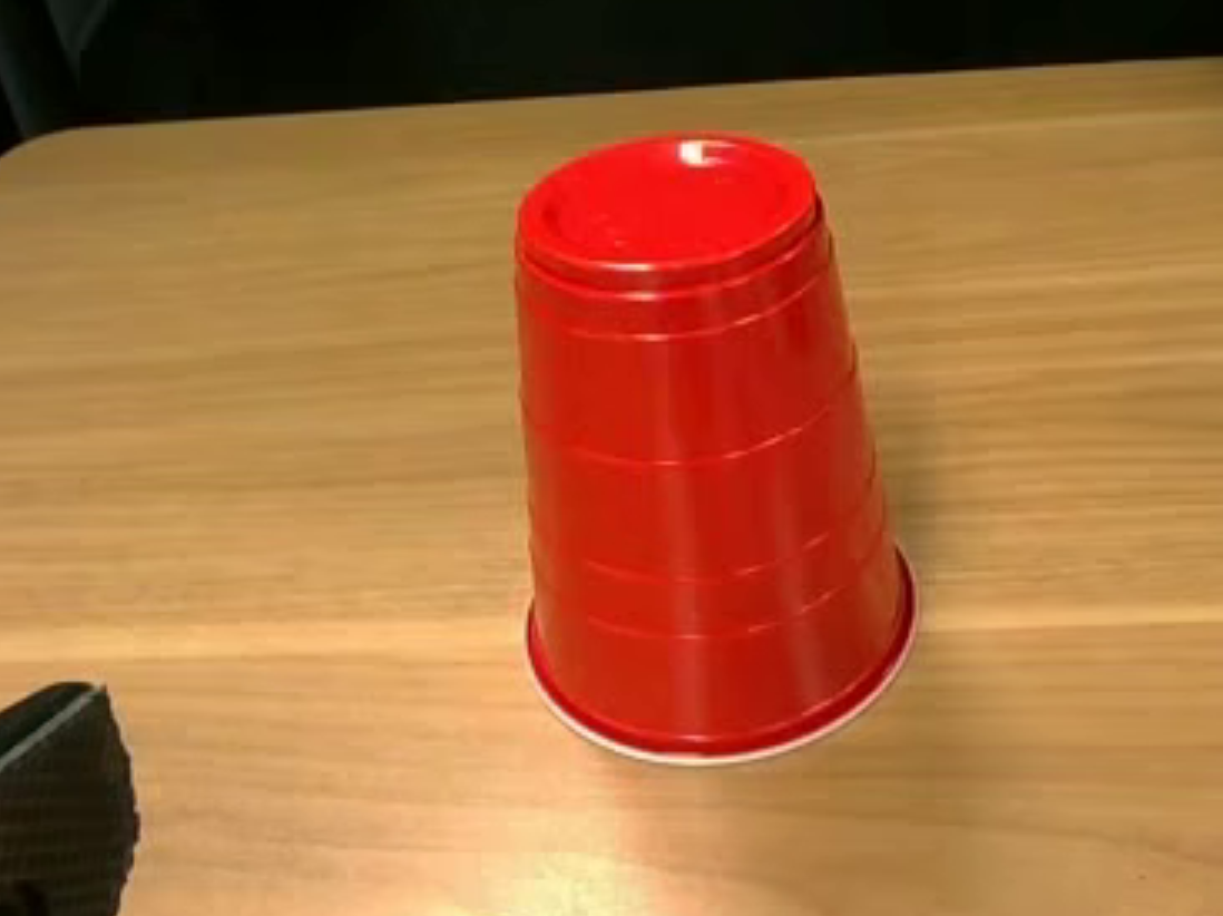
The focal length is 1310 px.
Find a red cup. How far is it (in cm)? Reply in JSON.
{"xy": [726, 593], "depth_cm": 26.8}
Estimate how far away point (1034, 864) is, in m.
0.254
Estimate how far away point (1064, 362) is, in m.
0.399
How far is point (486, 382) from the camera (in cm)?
41.7
